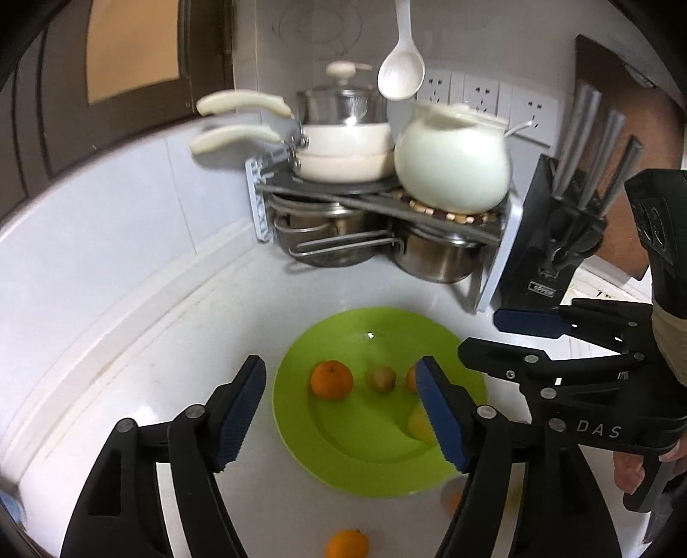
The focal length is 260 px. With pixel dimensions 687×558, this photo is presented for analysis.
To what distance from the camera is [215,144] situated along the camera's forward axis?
294mm

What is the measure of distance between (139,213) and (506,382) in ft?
1.698

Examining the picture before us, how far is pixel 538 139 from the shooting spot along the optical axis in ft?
0.963

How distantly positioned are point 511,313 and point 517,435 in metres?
0.116

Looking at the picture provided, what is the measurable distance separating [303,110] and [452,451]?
1.335 ft

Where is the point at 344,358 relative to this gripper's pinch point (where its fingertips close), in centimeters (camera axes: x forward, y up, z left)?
(16.0, -4.1, -0.4)

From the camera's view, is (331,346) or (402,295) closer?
(331,346)

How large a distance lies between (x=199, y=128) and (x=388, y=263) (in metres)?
0.374

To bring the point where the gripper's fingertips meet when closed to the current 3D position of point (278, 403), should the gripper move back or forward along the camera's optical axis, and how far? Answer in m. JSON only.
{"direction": "forward", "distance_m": 0.103}

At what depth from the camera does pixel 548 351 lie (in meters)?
0.283

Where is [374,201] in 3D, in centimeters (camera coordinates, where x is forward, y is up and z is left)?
(32.2, 11.5, -4.3)

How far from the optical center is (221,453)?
6.4 centimetres

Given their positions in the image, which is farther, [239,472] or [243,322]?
[243,322]

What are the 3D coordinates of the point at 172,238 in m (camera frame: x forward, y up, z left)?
(0.335, 0.079, 0.253)

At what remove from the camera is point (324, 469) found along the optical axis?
7.36 inches

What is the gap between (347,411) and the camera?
242 mm

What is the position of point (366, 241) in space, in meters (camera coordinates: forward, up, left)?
(0.362, 0.069, -0.036)

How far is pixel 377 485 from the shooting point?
17.6 cm

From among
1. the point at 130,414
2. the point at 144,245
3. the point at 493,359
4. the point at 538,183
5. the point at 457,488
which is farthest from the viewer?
the point at 144,245

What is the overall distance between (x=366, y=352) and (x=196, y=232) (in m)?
0.316

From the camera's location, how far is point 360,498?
17.9 centimetres

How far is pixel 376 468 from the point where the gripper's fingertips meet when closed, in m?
0.138

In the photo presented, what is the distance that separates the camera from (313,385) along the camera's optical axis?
9.50 inches

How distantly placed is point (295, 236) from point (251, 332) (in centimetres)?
15.7

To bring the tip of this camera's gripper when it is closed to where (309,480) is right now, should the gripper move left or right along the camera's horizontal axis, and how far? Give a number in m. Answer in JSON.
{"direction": "left", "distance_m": 0.028}

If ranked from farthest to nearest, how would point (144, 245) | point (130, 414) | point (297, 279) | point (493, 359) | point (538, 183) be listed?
point (297, 279) → point (144, 245) → point (538, 183) → point (130, 414) → point (493, 359)

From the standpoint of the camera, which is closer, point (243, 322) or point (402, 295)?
point (243, 322)
